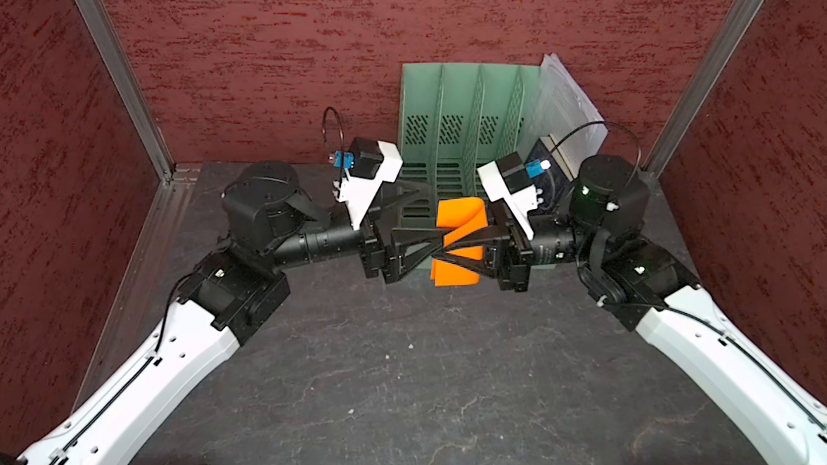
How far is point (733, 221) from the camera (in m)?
0.989
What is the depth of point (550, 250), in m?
0.563
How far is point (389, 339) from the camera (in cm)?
95.2
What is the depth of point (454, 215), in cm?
56.6
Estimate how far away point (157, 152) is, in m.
1.219
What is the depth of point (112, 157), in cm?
104.6
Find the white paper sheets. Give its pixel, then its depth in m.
(566, 115), 0.985 m
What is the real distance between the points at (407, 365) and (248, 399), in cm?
28.3
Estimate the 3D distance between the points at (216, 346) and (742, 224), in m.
0.977
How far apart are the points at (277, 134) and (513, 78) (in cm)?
54.4
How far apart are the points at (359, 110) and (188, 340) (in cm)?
78.3
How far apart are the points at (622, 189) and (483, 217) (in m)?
0.140
